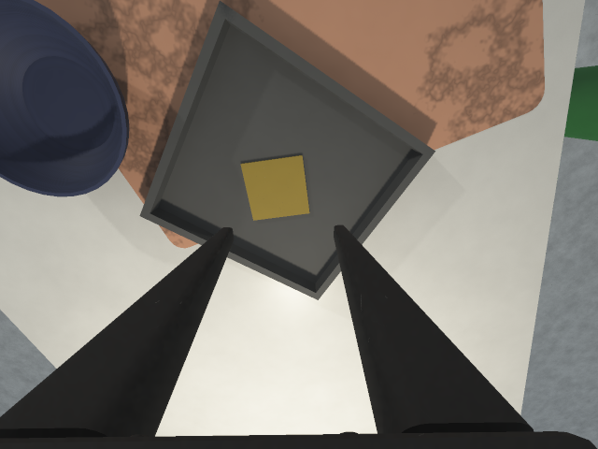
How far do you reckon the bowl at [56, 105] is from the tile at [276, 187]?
Around 190 mm.
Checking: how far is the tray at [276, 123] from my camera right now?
Around 225 mm.
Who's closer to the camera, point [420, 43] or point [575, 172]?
Point [420, 43].
